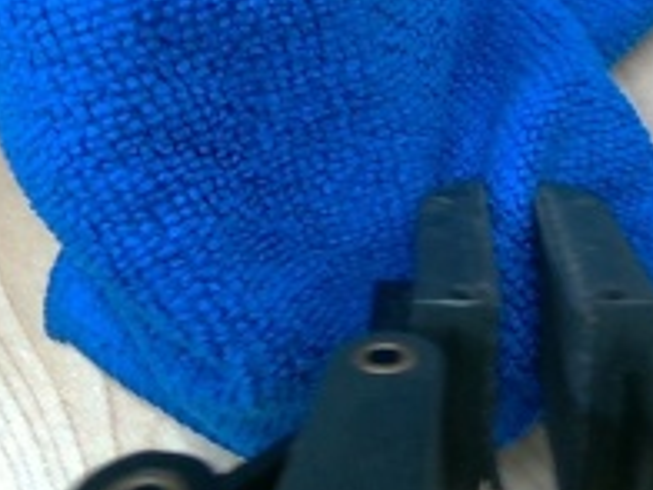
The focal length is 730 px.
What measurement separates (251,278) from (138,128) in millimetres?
21

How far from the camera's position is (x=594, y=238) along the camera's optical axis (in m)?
0.08

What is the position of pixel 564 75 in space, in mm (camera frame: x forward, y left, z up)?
(92, -32, 23)

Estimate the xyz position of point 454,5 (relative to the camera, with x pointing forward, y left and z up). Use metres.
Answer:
(0.091, -0.017, 0.031)

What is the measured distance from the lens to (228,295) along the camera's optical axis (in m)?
0.09

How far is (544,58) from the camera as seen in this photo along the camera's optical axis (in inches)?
3.66

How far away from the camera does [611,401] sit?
0.230 ft

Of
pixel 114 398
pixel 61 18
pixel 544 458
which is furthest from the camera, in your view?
pixel 114 398

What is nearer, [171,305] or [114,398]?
[171,305]

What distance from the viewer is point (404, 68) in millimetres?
87

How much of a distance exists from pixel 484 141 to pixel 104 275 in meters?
0.05

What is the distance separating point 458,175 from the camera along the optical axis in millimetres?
95

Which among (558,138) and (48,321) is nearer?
(558,138)

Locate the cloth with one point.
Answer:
[274,98]

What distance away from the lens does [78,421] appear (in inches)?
5.18

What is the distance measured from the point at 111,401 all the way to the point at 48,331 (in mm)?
18

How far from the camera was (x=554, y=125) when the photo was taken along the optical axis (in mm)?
92
